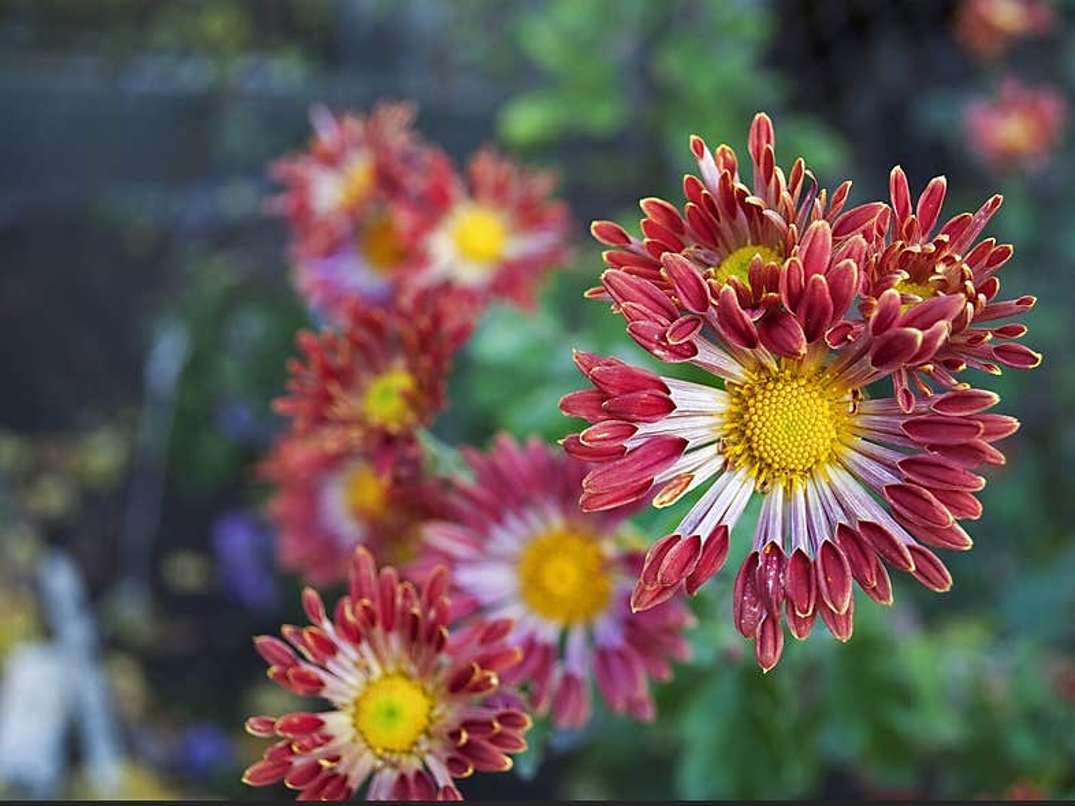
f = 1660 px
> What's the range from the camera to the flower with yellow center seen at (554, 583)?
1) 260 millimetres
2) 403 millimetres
1) 260 millimetres
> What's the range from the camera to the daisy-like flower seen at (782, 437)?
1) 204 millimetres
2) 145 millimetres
1) 204 millimetres
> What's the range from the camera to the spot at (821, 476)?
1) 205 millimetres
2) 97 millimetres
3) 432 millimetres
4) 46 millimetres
1) 205 millimetres
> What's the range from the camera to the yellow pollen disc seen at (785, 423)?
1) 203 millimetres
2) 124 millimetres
1) 203 millimetres
